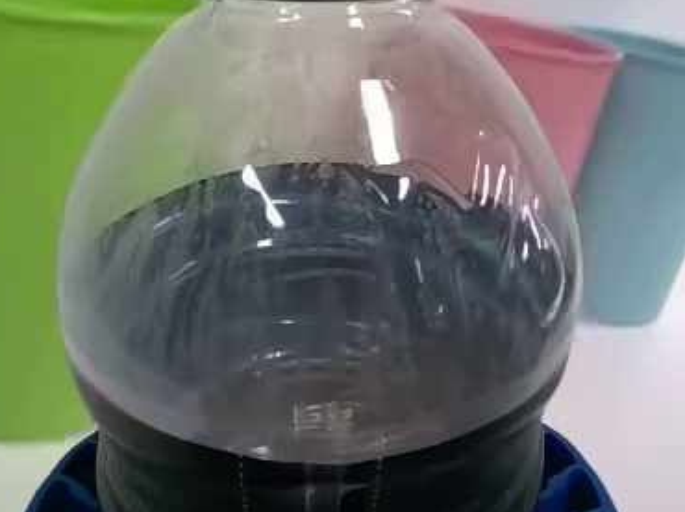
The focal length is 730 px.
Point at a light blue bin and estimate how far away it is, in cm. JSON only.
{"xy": [660, 143], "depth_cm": 53.4}
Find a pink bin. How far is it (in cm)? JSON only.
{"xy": [567, 85], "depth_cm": 45.1}
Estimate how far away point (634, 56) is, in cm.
52.5
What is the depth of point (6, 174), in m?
0.305
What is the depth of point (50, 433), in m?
0.366
